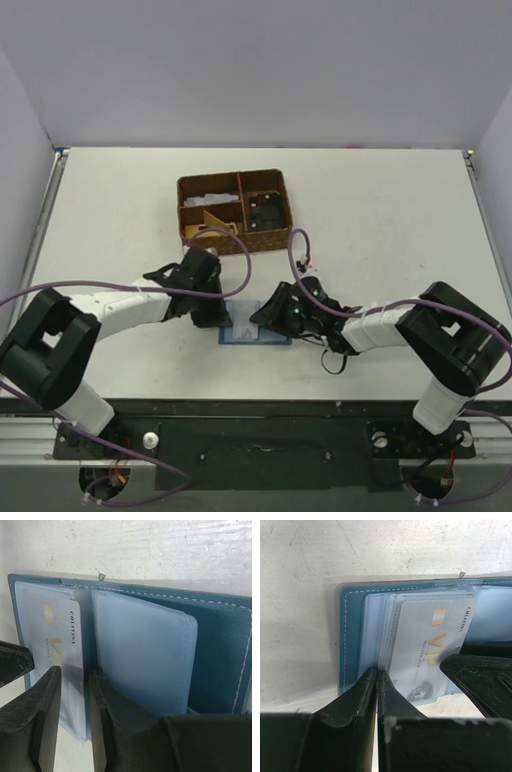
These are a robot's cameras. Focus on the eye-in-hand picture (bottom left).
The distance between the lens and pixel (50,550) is 15.1 centimetres.
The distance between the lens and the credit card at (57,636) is 14.5 centimetres.
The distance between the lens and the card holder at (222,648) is 10.5 centimetres.
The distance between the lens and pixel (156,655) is 11.0 centimetres.
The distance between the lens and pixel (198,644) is 11.0 centimetres.
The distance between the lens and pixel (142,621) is 11.1 centimetres.
